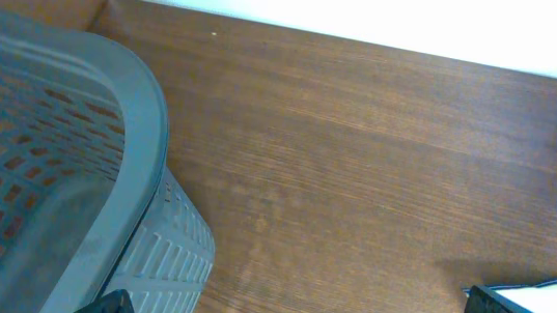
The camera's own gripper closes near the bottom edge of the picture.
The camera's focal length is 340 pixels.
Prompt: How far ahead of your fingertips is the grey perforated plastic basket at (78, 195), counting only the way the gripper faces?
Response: 11.7in

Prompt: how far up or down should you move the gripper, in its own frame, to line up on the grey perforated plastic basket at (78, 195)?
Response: down: 4.7in

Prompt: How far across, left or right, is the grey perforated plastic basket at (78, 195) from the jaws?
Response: left: 11.0in

